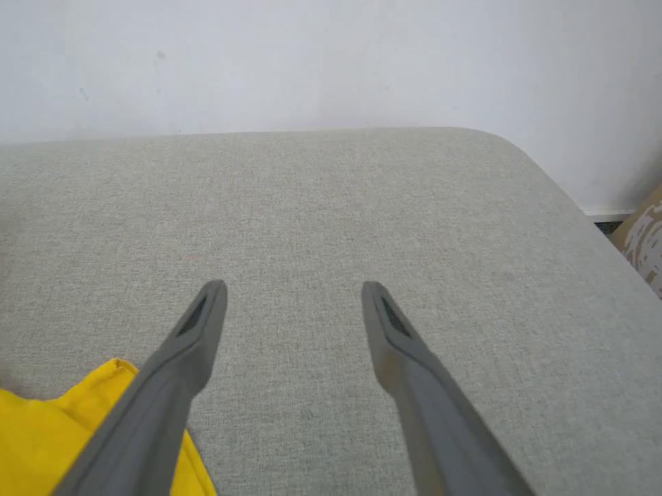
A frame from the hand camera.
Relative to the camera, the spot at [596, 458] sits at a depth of 7.3 inches.
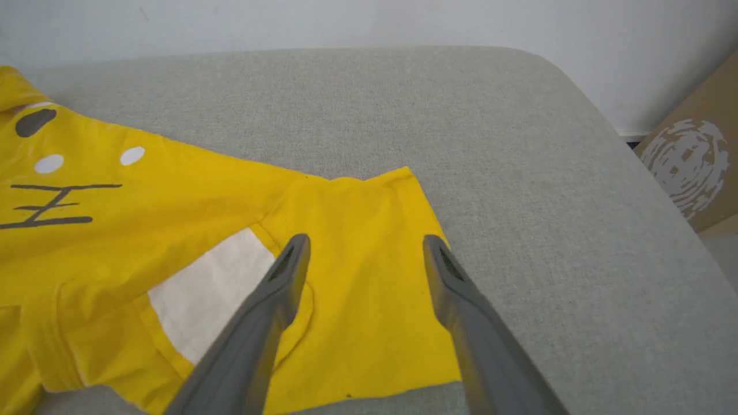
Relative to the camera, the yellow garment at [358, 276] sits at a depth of 6.4 inches.
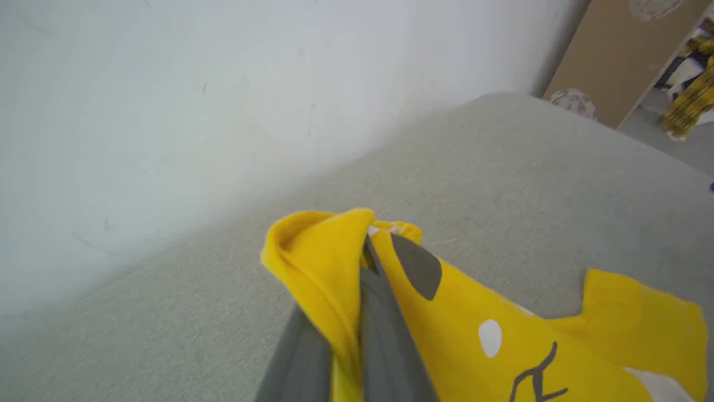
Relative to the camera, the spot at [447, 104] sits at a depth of 26.0 inches.
